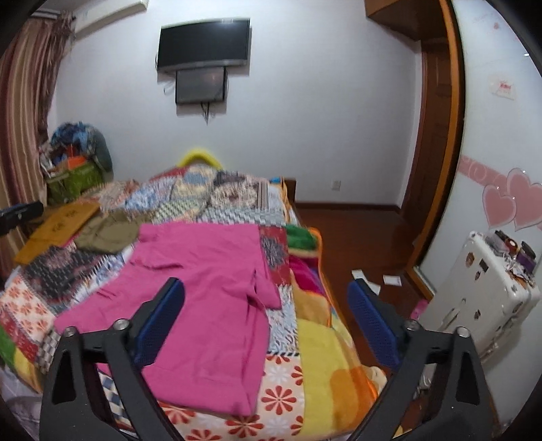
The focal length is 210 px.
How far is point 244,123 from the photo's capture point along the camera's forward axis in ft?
5.006

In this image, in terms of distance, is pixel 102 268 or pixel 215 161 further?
pixel 215 161

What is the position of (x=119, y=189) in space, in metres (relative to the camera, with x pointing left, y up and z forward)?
(0.883, 0.214, 1.040)

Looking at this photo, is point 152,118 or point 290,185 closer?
point 290,185

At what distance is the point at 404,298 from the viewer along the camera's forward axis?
98.3 cm

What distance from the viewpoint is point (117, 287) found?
11.57 inches

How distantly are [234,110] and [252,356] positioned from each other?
1637mm

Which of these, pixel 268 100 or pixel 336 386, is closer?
pixel 336 386

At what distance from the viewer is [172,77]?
4.081 ft

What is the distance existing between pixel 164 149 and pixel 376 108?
75.18 inches

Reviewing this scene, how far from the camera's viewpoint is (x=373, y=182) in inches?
74.36

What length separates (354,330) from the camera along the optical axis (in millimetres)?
849

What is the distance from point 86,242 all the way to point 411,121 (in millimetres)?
2555

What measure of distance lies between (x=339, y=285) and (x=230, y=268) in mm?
915

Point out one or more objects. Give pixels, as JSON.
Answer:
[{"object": "white suitcase", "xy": [474, 299]}]

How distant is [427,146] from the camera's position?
143.7 centimetres

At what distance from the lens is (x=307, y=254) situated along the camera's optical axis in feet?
1.770

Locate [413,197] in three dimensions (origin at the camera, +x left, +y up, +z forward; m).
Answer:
(-1.507, 0.271, 1.728)
